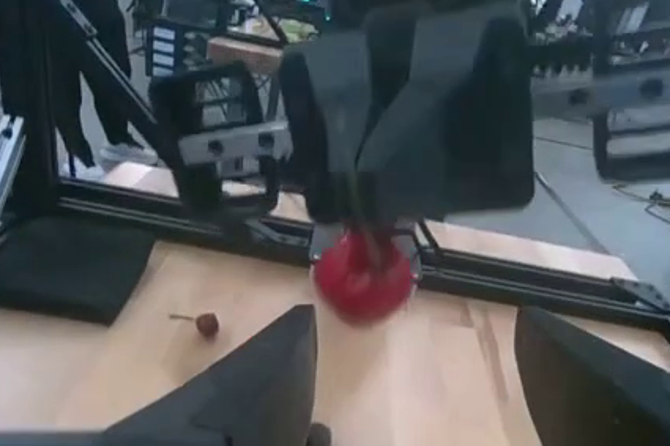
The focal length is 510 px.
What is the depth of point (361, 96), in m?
0.14
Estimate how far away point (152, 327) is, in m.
0.44
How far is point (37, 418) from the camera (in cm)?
34.1
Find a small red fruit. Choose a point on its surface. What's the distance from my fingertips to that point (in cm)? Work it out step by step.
Where the fingertips would meet: at (408, 339), depth ≈ 10.9 cm
Small red fruit: at (363, 275), depth ≈ 12.1 cm
Forward = object depth - fingertip depth = 12.1 - 10.9 = 1.2 cm
Right of the fingertips ≈ -0.9 cm
Down from the fingertips ≈ -1.3 cm
Straight-line distance = √(forward² + right² + down²) = √(1.2² + (-0.9)² + (-1.3)²) = 2.0 cm
